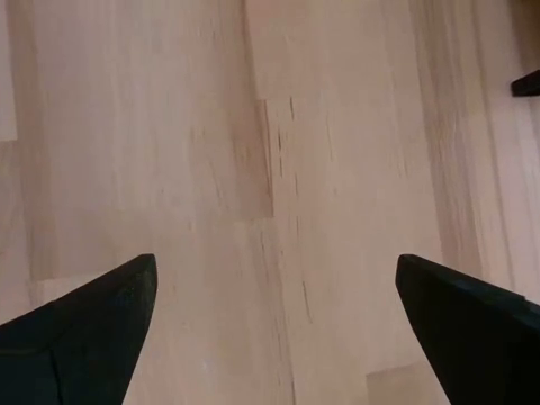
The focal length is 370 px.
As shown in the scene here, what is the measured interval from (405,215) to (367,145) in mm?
52

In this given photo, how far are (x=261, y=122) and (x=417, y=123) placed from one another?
0.353 ft

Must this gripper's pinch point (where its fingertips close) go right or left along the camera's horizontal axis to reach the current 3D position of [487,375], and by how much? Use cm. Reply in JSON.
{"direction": "right", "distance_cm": 3.9}

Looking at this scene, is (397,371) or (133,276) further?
(397,371)

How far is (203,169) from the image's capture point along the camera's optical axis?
0.21 m

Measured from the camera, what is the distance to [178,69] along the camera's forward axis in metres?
0.22

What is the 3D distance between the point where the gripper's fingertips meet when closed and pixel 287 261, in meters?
0.11

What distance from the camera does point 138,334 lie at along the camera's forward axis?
90mm

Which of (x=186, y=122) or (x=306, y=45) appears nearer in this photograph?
(x=186, y=122)

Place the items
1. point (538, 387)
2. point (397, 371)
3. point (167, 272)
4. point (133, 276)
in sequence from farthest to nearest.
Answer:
point (397, 371)
point (167, 272)
point (133, 276)
point (538, 387)

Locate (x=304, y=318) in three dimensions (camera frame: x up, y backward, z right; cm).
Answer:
(-7.1, -22.2, 2.0)

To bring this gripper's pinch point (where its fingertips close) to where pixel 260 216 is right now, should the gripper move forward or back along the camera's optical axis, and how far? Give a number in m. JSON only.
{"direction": "forward", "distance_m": 0.111}

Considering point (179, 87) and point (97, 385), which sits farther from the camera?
point (179, 87)

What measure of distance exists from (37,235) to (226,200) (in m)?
0.11

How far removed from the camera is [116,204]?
0.20 meters

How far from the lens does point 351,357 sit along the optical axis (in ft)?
0.74

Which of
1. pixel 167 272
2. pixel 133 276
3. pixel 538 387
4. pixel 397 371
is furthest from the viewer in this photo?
pixel 397 371

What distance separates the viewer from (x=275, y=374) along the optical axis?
0.21 metres

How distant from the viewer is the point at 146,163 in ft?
0.68

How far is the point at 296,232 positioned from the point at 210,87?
0.337 ft

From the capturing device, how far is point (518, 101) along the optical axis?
0.27 metres

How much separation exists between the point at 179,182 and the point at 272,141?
63 mm

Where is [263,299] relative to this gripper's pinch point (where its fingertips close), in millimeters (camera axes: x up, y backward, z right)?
(-39, -107, -8)

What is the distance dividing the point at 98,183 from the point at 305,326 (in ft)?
0.48

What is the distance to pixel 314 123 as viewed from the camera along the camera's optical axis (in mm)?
233

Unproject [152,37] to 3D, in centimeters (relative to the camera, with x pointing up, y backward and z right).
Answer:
(9.9, -21.4, -7.1)

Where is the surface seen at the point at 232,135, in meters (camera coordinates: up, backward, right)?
(0.041, -0.220, -0.023)
